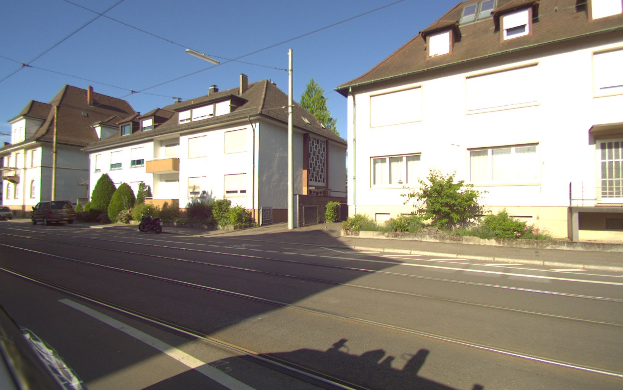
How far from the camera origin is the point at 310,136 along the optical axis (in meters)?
25.4

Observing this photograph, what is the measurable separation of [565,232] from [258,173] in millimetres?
15812

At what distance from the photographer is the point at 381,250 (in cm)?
1161

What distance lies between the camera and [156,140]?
1066 inches

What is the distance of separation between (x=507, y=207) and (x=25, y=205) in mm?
48777

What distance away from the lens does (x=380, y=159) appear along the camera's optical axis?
649 inches

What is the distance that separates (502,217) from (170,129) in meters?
24.7

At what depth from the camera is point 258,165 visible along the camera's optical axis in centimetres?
2095

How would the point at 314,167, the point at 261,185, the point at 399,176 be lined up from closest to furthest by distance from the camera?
the point at 399,176
the point at 261,185
the point at 314,167

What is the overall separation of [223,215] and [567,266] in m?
16.8

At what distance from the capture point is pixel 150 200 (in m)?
27.3

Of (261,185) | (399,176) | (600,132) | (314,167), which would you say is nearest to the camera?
(600,132)

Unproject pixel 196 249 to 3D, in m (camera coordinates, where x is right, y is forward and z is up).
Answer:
(-3.92, 11.56, -1.93)

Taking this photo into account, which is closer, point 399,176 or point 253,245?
point 253,245

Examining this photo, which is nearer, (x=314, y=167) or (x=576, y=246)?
(x=576, y=246)

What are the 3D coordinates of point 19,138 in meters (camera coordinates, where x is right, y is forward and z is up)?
(-35.33, 39.82, 6.55)

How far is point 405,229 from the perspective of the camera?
14834mm

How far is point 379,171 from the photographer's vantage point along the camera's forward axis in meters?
16.9

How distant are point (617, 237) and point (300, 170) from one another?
1801 cm

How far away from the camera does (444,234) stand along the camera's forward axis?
44.3 ft

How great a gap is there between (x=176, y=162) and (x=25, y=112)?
30811 millimetres

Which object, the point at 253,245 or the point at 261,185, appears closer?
the point at 253,245

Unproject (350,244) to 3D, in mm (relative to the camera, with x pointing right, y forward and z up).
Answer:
(1842, 13529, -2036)
